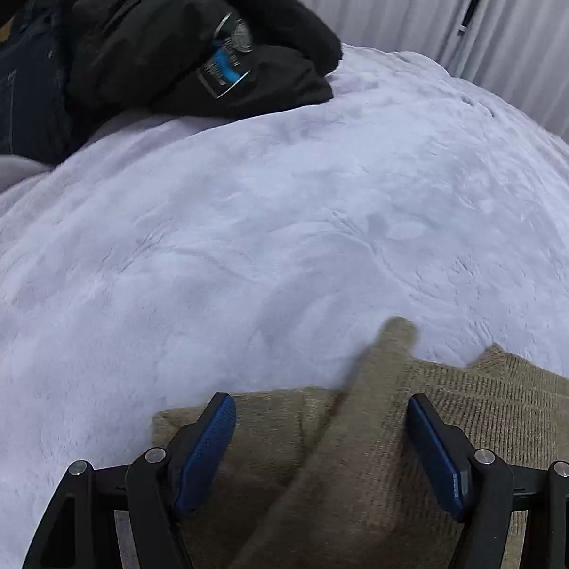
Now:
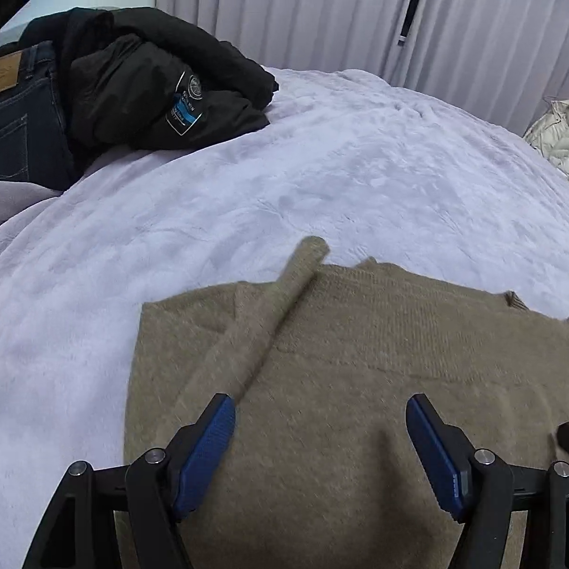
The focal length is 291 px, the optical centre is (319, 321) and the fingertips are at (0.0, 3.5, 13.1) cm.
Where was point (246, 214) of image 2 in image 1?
[317, 239]
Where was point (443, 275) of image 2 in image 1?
[561, 364]
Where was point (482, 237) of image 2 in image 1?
out of view
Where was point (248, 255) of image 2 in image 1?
[325, 325]
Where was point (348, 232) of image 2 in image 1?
[466, 291]
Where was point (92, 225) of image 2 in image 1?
[74, 226]
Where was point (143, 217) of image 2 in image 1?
[151, 220]
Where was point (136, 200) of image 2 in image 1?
[143, 189]
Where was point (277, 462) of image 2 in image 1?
out of view
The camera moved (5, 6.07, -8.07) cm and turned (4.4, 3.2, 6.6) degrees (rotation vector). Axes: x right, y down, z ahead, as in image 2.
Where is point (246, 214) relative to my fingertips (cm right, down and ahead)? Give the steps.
Same point in image 1: (317, 239)
Lens distortion: too large to triangulate
Depth by eye ≈ 24.0 cm
Right of the camera ≈ -6.5 cm
Down from the camera ≈ -9.5 cm
From the fingertips = (right, down, depth) - fingertips = (-6.5, -9.5, 24.0) - (0.0, 3.5, 13.1) = (-6.5, -13.0, 10.9) cm
Between the fingers? no
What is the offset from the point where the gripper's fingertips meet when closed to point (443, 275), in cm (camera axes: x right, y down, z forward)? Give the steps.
Same point in image 1: (561, 364)
Lens distortion: too large to triangulate
Depth by eye ≈ 22.7 cm
Right of the camera ≈ 10.4 cm
Down from the camera ≈ -3.8 cm
From the fingertips = (right, down, depth) - fingertips = (10.4, -3.8, 22.7) - (0.0, 3.5, 13.1) = (10.4, -7.3, 9.6) cm
Between the fingers? no
